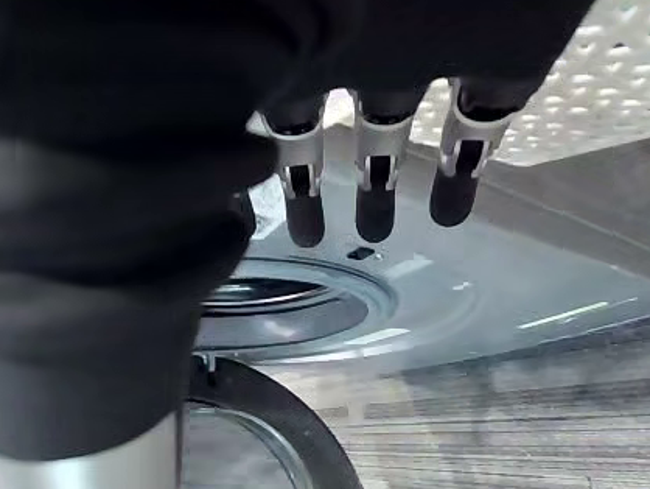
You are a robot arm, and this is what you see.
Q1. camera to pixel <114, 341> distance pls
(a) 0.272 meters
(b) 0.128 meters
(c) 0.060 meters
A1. c

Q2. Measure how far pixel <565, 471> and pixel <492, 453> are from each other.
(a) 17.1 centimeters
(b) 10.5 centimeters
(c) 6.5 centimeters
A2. b

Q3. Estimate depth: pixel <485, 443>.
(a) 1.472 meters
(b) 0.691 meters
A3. b

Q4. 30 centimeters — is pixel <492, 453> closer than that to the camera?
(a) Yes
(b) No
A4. b

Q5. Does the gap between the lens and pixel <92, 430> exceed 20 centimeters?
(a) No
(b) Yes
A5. a

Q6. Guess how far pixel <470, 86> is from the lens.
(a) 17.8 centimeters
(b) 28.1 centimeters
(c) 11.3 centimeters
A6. c

